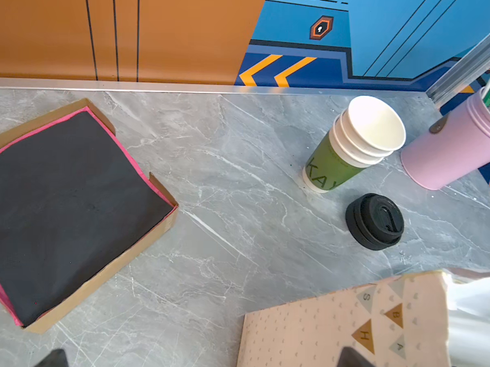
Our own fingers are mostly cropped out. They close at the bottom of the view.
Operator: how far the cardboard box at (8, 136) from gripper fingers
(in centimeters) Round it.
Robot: About 38 centimeters.
